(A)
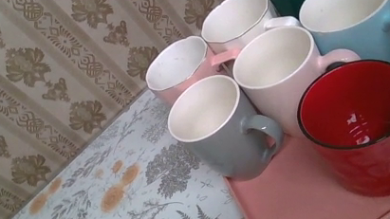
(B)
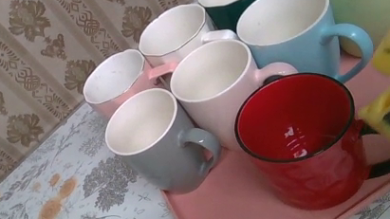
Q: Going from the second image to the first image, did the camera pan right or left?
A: left
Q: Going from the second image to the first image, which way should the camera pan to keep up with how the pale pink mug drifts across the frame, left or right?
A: right
